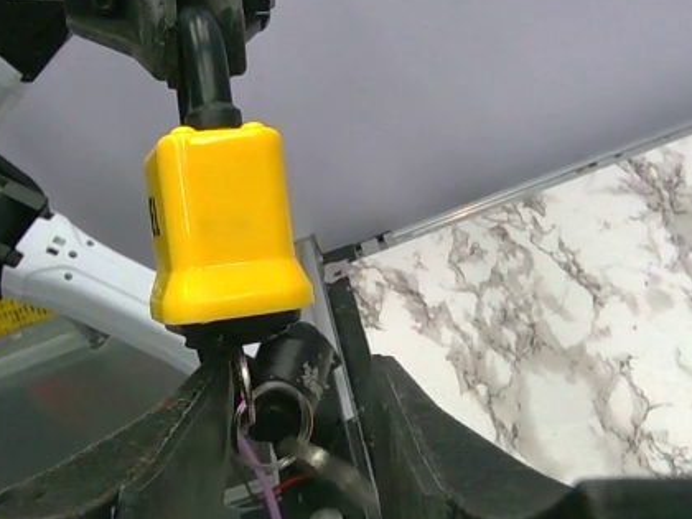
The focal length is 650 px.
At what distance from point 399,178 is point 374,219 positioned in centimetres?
6.5

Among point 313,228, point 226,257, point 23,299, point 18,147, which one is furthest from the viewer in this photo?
point 313,228

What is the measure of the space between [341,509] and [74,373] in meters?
0.42

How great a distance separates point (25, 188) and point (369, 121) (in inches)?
14.88

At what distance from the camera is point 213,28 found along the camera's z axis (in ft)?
0.42

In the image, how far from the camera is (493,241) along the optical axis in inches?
28.39

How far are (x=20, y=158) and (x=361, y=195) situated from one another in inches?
14.95

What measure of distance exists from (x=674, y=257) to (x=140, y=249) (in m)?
0.58

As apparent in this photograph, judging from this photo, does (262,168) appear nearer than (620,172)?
Yes

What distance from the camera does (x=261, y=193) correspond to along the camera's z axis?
0.371 ft

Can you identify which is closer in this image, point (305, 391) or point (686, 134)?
point (305, 391)

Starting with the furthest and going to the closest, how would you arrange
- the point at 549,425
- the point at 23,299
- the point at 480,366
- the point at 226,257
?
the point at 480,366 → the point at 549,425 → the point at 23,299 → the point at 226,257

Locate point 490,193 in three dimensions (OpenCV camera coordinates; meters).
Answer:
(0.179, -0.082, 0.815)

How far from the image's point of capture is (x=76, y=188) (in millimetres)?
703

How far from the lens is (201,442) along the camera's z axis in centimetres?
10.7

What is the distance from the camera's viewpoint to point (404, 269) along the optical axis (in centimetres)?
73.5

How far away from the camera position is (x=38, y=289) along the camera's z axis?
46.2 cm

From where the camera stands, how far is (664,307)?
59.6 centimetres

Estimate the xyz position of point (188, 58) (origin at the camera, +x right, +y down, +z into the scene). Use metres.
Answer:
(-0.031, -0.039, 0.126)

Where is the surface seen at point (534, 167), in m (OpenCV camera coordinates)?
(0.232, -0.113, 0.808)

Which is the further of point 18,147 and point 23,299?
point 18,147

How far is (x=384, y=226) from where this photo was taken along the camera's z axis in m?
0.83

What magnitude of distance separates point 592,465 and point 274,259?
481 mm
